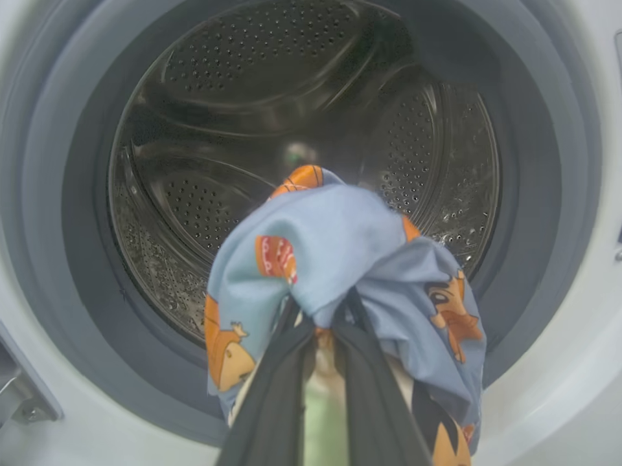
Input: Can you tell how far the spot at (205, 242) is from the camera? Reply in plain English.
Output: It's 56 cm away.
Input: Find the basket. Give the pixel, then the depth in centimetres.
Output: I can't find the basket in this picture.
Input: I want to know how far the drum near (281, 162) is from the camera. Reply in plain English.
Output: Roughly 52 cm.
